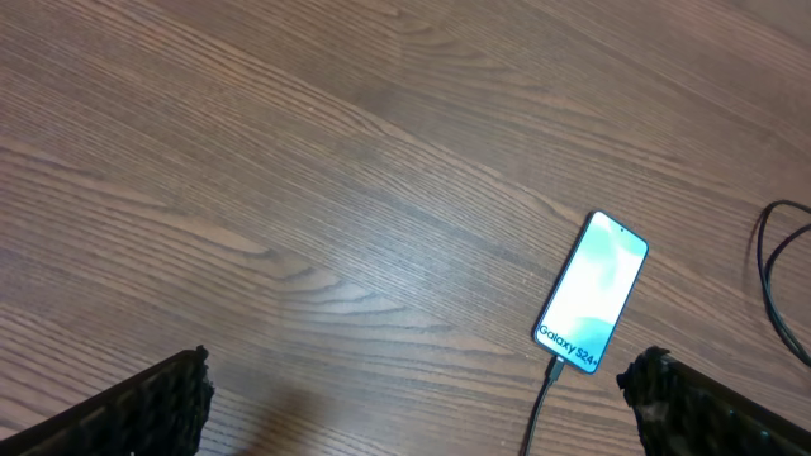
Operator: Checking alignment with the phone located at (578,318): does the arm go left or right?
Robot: Right, that's it.
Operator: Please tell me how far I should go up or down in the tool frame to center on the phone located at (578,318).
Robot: Go 19.1cm down.
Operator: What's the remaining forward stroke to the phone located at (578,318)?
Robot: The phone located at (578,318) is 26.1cm ahead.
